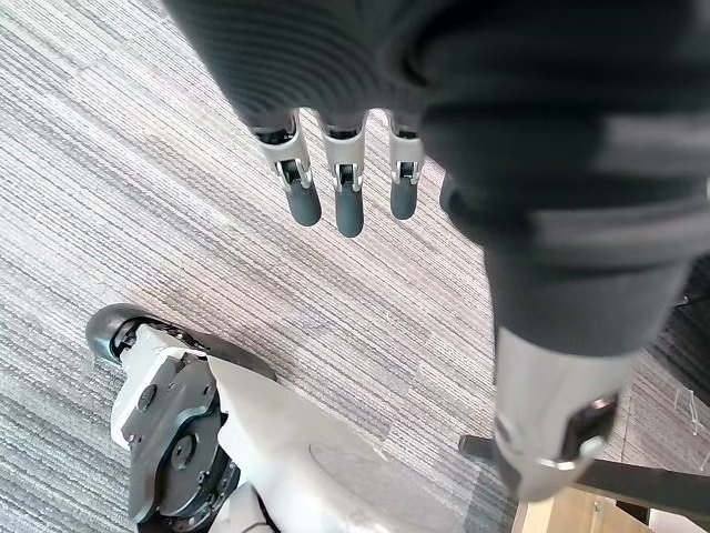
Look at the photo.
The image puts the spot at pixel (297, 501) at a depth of 3 inches.
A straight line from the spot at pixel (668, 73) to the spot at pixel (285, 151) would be 4 inches long.
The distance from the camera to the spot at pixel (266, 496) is 3 inches.
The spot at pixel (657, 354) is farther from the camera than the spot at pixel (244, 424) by 19 inches.
